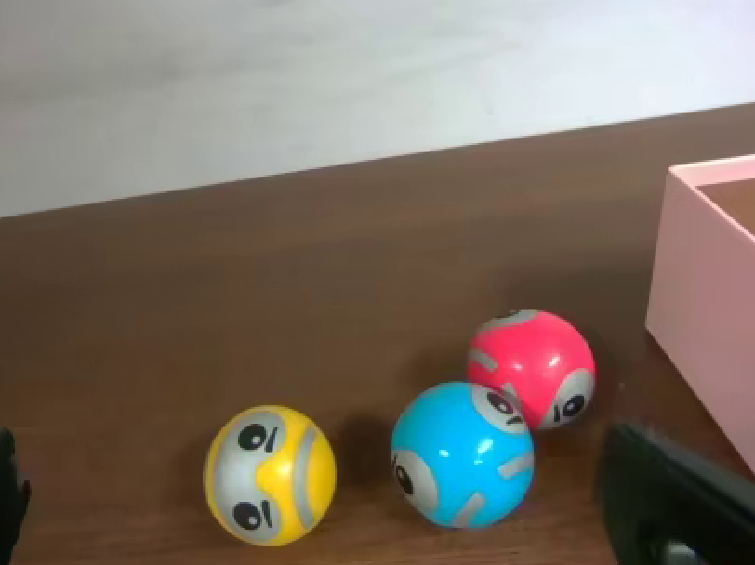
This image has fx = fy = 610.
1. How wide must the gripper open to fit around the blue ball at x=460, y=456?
Around 56 millimeters across.
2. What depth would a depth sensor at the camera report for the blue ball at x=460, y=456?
233 millimeters.
